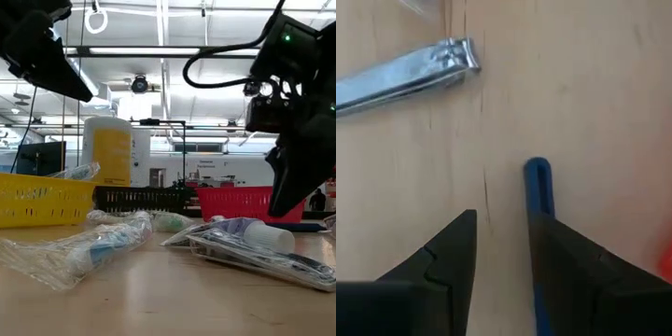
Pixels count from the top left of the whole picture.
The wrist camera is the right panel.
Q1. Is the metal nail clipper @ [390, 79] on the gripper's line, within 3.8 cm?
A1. no

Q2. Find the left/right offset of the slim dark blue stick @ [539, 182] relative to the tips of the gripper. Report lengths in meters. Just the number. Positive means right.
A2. +0.014

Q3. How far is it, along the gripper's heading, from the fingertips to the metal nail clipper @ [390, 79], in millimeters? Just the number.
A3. 34

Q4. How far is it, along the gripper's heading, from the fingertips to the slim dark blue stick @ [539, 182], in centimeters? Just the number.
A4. 2.1

